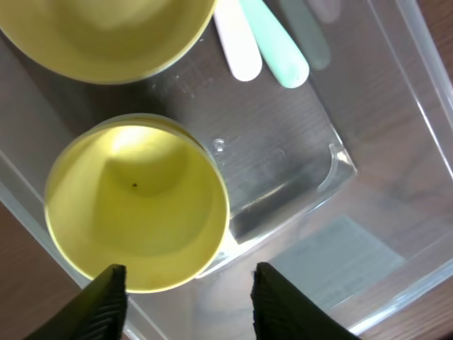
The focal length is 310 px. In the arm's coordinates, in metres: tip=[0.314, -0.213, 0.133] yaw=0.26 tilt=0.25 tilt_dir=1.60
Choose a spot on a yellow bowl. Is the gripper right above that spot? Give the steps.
Yellow bowl: at (137, 201)
Going straight down, the gripper lands at: (171, 188)
Offset right in the image ~ -0.022 m
Offset up in the image ~ -0.008 m
Image right, in the arm's axes = (cos(yaw), sin(yaw)) = (cos(0.26), sin(0.26)) = (0.966, 0.257)
Image up, in the arm's axes = (-sin(yaw), cos(yaw)) = (-0.257, 0.966)
Move = offset right * image right + offset up * image up = -0.022 * (0.966, 0.257) + (-0.008) * (-0.257, 0.966) = (-0.019, -0.013) m
Target = tip + move = (0.314, -0.213) + (-0.019, -0.013) = (0.295, -0.226) m
Distance to move = sqrt((-0.019)**2 + (-0.013)**2) = 0.023 m
Lined up (within 0.02 m)? 0.023 >= 0.02, so no
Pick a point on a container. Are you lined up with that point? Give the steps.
Container: at (346, 152)
Going straight down, the gripper lands at: (171, 188)
Offset right in the image ~ 0.137 m
Offset up in the image ~ 0.018 m
Image right, in the arm's axes = (cos(yaw), sin(yaw)) = (cos(0.26), sin(0.26)) = (0.966, 0.257)
Image up, in the arm's axes = (-sin(yaw), cos(yaw)) = (-0.257, 0.966)
Move = offset right * image right + offset up * image up = 0.137 * (0.966, 0.257) + 0.018 * (-0.257, 0.966) = (0.128, 0.053) m
Target = tip + move = (0.314, -0.213) + (0.128, 0.053) = (0.442, -0.160) m
Distance to move = sqrt(0.128**2 + 0.053**2) = 0.139 m
Lined up (within 0.02 m)? 0.139 >= 0.02, so no
